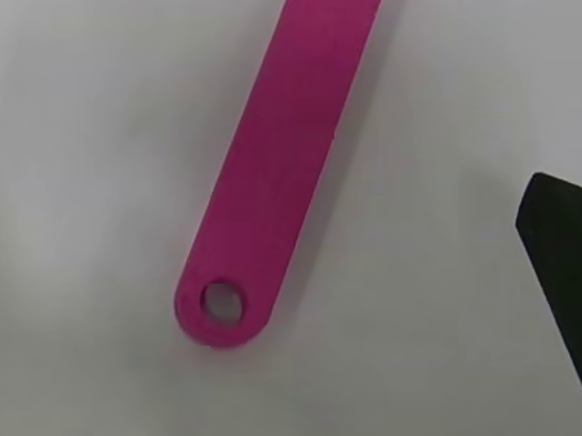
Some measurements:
Estimate how far from the lens the loose pink strip at (309, 66) is. Round it.
17 centimetres
Along the viewing direction, how far away is the spot at (395, 285)? Round it.
17 centimetres
Am I right that the spot at (27, 174) is closer to the camera than the spot at (491, 8), or not? Yes or no?
yes
How far is the spot at (470, 5) from where the picture was taken? Round it.
19 centimetres
Depth of the spot at (195, 105) from the viewer? Round it.
17 centimetres
The loose pink strip at (309, 66) and the spot at (27, 174): distance? Round it.
6 centimetres
Depth to the spot at (389, 303), please. Round it.
17 centimetres
